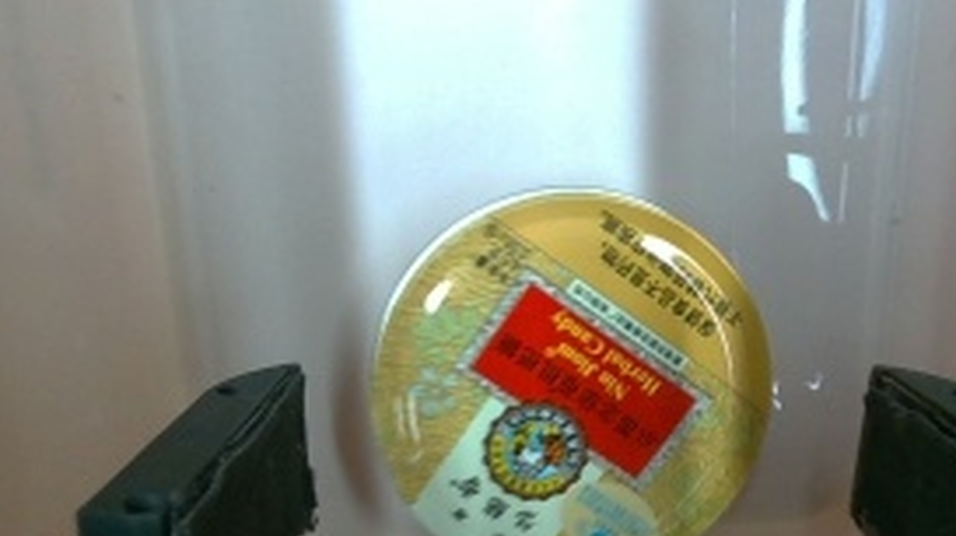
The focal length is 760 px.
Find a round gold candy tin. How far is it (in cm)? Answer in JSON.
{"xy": [572, 380], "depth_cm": 12.8}
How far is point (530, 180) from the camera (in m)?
0.146
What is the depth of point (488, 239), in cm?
12.3
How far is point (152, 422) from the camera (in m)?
0.151
